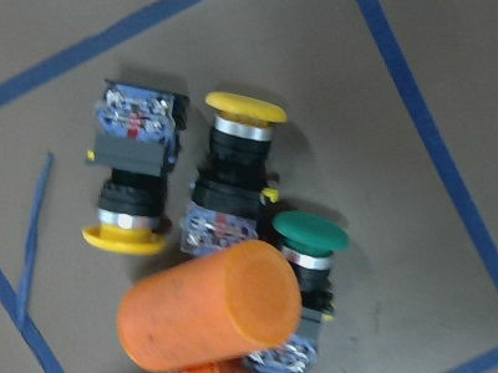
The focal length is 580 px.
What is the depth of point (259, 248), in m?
0.25
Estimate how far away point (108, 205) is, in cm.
27.1
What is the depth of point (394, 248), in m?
0.31
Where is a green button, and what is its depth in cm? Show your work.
Pixel: (311, 235)
Opposite edges: (272, 222), (347, 246)
Size in pixels = √((347 - 272)² + (246 - 222)²) = 79 px
Real size ≈ 3.8 cm
Depth = focal length × real size / size in pixels = 580 × 3.8 / 79 = 27.9 cm
